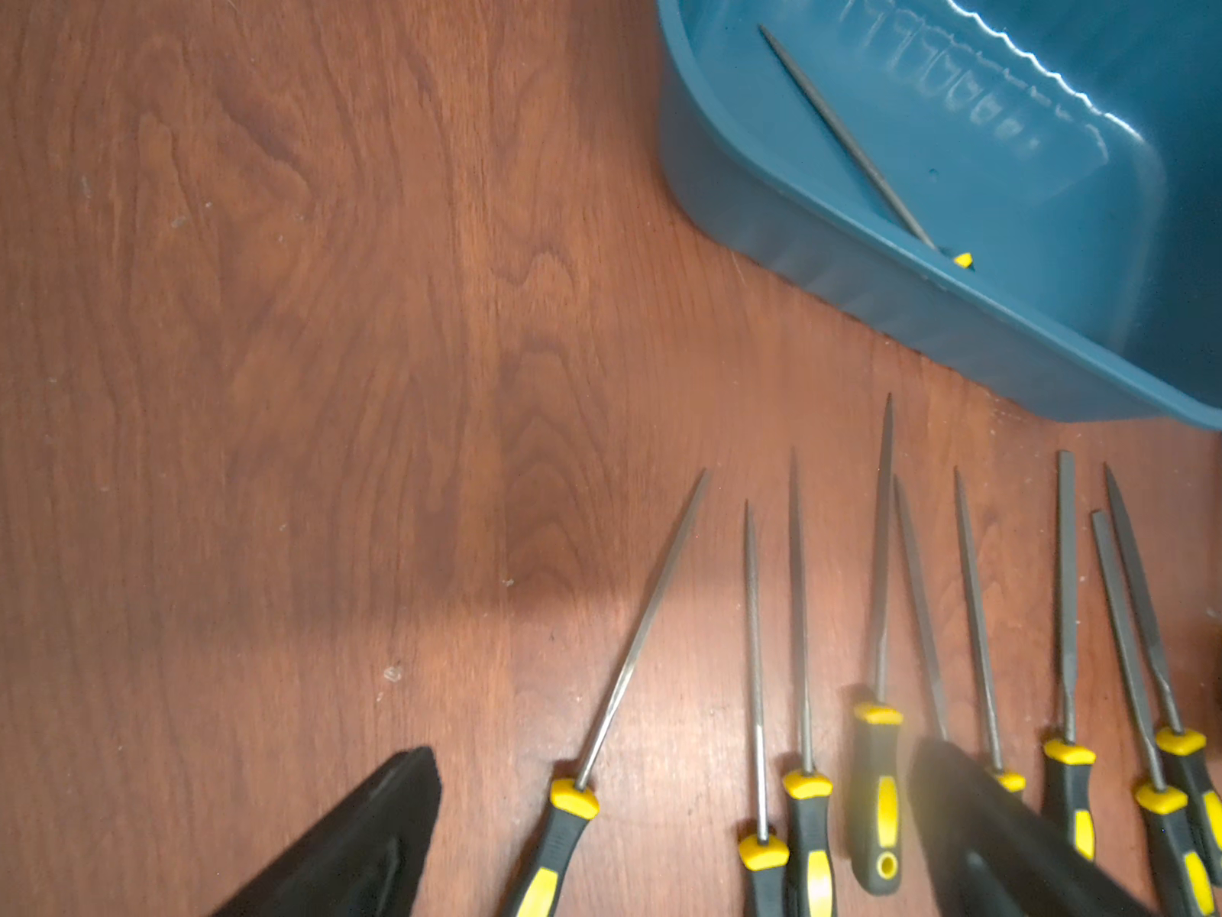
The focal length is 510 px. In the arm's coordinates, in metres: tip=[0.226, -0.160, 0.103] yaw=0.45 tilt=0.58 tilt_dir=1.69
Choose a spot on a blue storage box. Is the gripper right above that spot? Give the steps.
Blue storage box: at (1140, 150)
Going straight down, the gripper lands at: (627, 634)
Offset right in the image ≈ 0.227 m
Offset up in the image ≈ 0.192 m
Image right, in the arm's axes = (cos(yaw), sin(yaw)) = (cos(0.45), sin(0.45)) = (0.900, 0.435)
Image up, in the arm's axes = (-sin(yaw), cos(yaw)) = (-0.435, 0.900)
Move = offset right × image right + offset up × image up = 0.227 × (0.900, 0.435) + 0.192 × (-0.435, 0.900) = (0.121, 0.272) m
Target = tip + move = (0.226, -0.160) + (0.121, 0.272) = (0.347, 0.112) m
Length of the move = √(0.121² + 0.272²) = 0.298 m
Lined up (within 0.02 m)? 0.298 ≥ 0.02, so no
